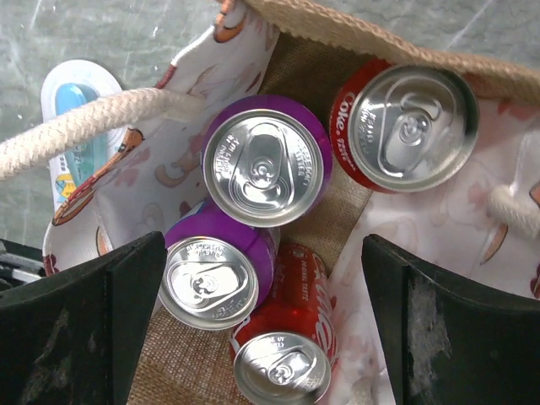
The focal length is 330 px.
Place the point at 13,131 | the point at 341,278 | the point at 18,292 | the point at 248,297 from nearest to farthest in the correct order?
the point at 18,292
the point at 248,297
the point at 341,278
the point at 13,131

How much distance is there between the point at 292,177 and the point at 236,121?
3.5cm

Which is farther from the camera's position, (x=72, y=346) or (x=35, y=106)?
(x=35, y=106)

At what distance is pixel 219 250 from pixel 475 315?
119 millimetres

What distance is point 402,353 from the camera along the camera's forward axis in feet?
0.331

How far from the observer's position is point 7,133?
0.271 m

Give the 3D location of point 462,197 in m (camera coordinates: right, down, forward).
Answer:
(0.094, -0.002, 0.166)

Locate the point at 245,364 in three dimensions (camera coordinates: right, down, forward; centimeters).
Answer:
(-1.7, 9.0, 18.1)

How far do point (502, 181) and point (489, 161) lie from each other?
11mm

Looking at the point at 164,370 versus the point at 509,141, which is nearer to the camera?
the point at 509,141

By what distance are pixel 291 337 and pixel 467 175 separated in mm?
121

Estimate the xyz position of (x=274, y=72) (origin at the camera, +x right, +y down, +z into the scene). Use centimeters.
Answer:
(-0.1, -9.3, 24.0)

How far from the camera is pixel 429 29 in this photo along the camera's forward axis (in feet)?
0.746

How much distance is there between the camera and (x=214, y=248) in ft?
0.533

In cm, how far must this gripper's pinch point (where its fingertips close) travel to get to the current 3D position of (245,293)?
3.7

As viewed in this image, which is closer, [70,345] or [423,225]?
[70,345]

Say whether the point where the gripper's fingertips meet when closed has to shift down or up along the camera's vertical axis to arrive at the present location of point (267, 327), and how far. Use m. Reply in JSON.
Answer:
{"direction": "down", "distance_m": 0.052}

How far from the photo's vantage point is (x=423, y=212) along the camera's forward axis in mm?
197

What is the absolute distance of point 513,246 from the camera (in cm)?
13.8

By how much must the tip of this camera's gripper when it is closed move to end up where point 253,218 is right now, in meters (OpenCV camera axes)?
(-0.008, -0.008, 0.005)

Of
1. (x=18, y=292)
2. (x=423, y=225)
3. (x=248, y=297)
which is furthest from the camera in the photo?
(x=423, y=225)

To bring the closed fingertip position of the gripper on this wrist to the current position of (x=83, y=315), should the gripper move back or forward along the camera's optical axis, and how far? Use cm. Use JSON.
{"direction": "back", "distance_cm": 6.0}

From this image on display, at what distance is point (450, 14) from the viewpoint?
22.4 cm

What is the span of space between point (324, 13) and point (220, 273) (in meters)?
0.122

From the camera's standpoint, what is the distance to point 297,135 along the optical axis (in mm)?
142

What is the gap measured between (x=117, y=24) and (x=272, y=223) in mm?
199

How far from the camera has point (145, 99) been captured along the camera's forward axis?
103mm
